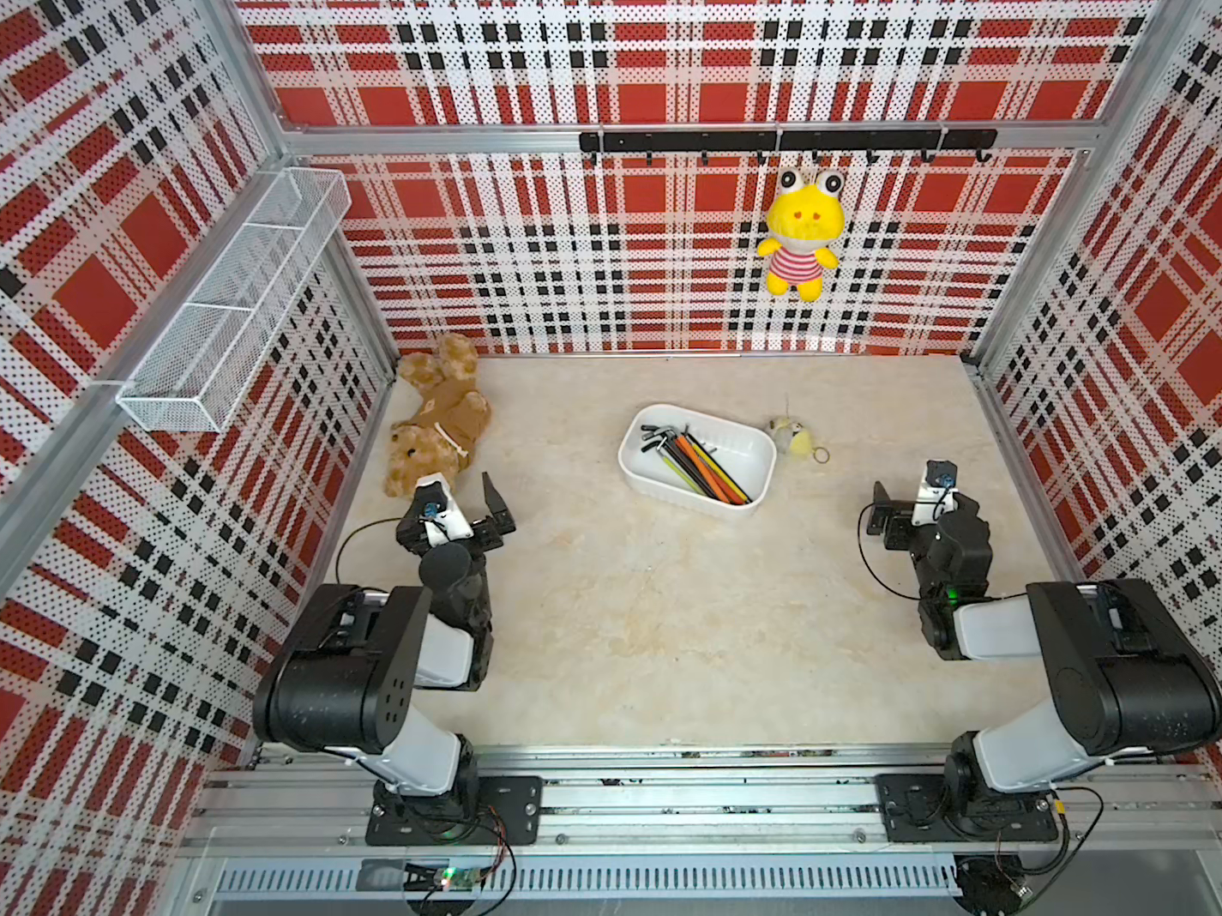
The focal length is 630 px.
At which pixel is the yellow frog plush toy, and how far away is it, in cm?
(804, 215), 93.0 cm
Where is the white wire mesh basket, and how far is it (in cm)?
(191, 381), 69.5 cm
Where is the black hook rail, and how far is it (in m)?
(760, 141), 0.900 m
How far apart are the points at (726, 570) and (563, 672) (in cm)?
28.0
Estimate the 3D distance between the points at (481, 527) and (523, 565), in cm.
18.8
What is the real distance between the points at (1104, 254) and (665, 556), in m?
0.808
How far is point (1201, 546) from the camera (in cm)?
78.1
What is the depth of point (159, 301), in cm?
70.5
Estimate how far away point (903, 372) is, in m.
1.236
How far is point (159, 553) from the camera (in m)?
0.710
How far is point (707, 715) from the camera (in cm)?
82.5
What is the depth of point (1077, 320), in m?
1.012
